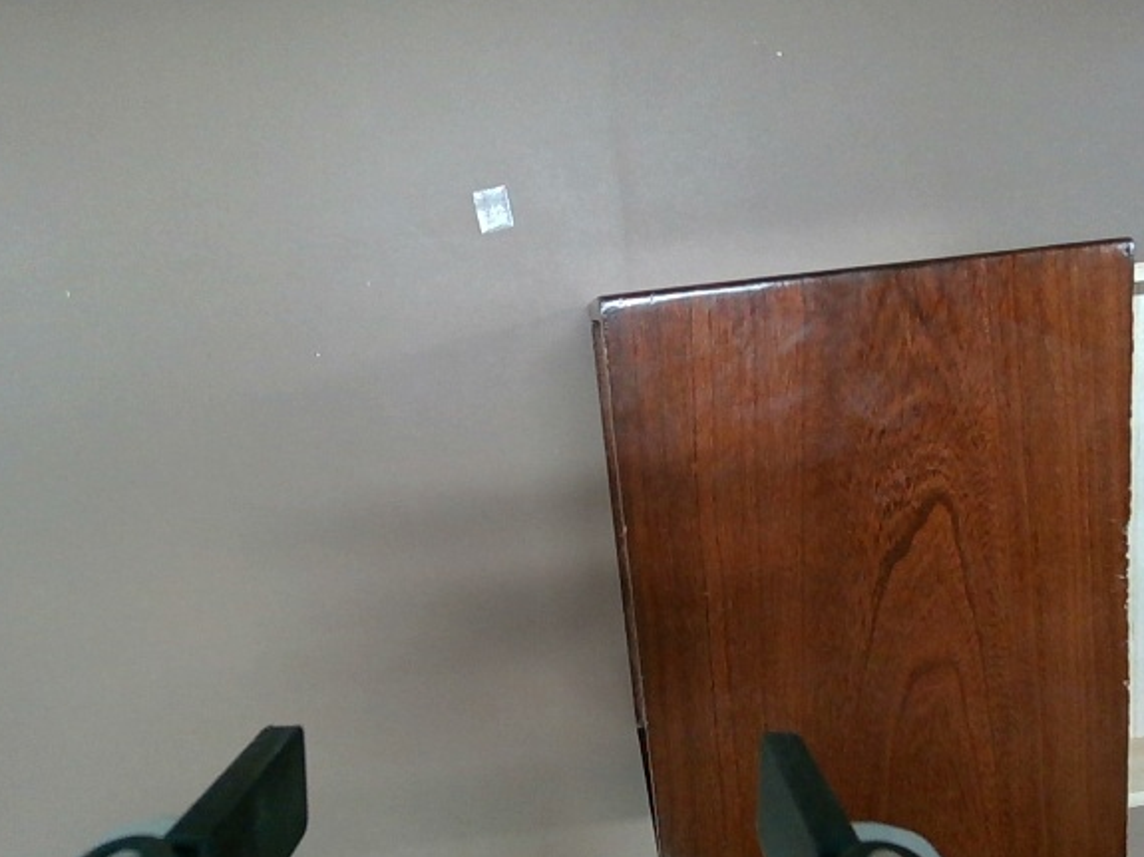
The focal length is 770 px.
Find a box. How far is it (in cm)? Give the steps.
Position in the image: (876, 567)
Opposite edges: (625, 613), (1127, 556)
Size in the image = √((1127 - 625)² + (613 - 556)²) = 505 px
True size ≈ 25.7 cm
Depth = focal length · true size / size in the image = 770 · 25.7 / 505 = 39.2 cm
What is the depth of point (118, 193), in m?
0.535
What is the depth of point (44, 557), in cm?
57.9
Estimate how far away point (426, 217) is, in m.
0.545
